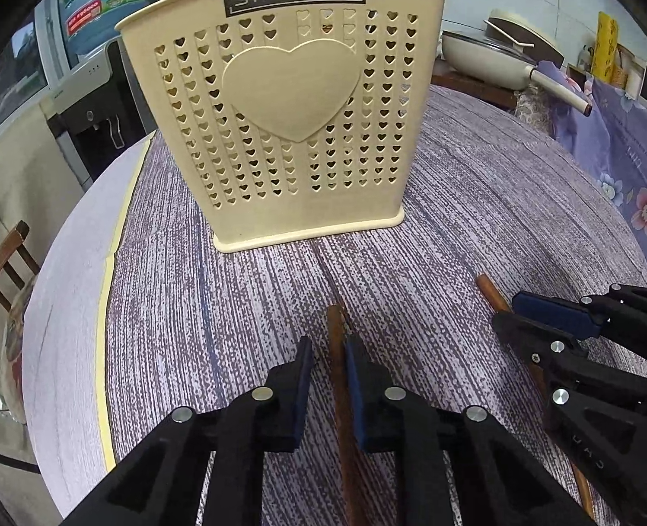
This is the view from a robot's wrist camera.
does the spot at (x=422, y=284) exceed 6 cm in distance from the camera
yes
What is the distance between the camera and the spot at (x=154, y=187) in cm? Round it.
23
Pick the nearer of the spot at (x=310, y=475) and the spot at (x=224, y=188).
spot at (x=310, y=475)
